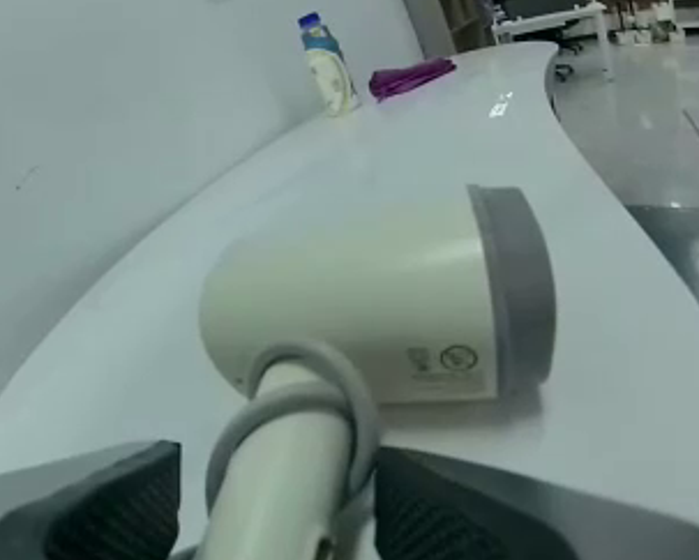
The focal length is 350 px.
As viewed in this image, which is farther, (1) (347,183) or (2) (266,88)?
(2) (266,88)

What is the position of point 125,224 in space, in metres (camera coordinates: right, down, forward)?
(-0.357, -0.091, 0.481)

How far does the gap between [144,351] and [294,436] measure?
0.212 meters

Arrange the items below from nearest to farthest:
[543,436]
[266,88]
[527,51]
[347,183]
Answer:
[543,436] < [347,183] < [527,51] < [266,88]

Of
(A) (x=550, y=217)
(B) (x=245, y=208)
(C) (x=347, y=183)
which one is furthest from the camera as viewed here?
(B) (x=245, y=208)

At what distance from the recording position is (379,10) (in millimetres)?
1067

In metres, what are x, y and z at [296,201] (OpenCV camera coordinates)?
(-0.055, -0.085, 0.366)

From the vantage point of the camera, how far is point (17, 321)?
353 millimetres

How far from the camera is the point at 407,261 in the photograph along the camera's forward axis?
10.2cm

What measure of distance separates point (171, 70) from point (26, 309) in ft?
1.583

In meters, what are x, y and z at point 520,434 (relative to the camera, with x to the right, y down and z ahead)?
(0.062, 0.054, 0.118)

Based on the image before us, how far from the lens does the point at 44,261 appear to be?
382mm

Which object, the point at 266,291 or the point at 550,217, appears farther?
the point at 550,217

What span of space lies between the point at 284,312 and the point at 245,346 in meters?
0.018

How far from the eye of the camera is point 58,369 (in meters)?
0.262

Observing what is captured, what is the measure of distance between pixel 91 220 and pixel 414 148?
47.0 cm

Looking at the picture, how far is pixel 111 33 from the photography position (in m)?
0.416

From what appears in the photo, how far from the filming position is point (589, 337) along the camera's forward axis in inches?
5.41

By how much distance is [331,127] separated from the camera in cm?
59.5

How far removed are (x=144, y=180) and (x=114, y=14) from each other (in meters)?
0.305

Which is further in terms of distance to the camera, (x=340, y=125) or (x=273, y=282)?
(x=340, y=125)

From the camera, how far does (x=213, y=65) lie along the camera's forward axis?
0.584 meters

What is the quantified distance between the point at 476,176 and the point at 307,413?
0.803 feet
